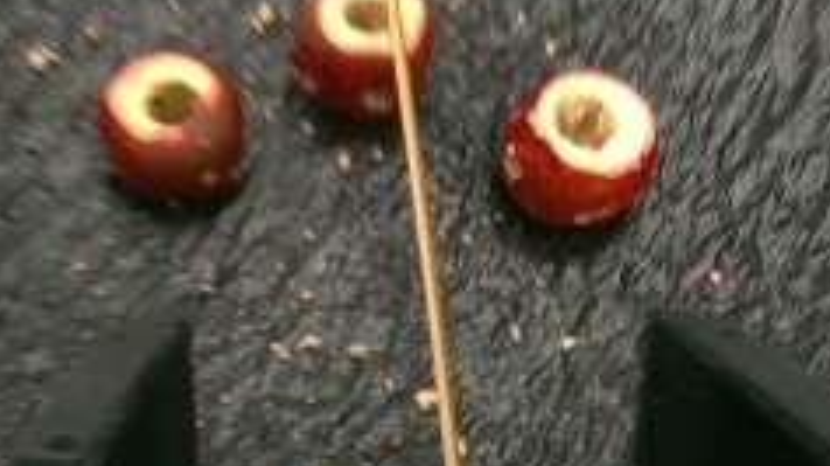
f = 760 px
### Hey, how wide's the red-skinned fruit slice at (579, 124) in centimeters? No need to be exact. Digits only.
3

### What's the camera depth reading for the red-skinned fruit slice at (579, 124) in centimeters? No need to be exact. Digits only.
15

